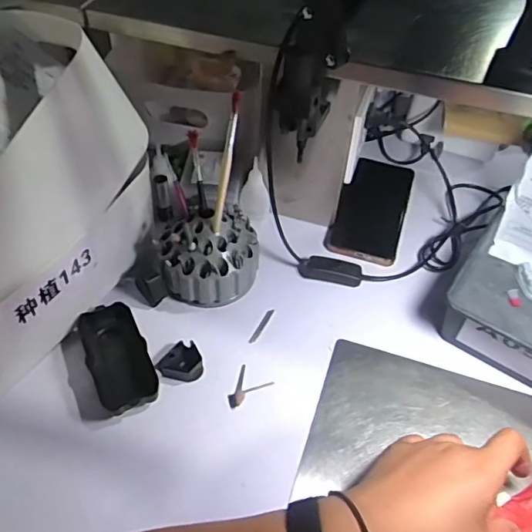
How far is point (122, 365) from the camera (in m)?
0.485
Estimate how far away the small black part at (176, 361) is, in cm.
50.3
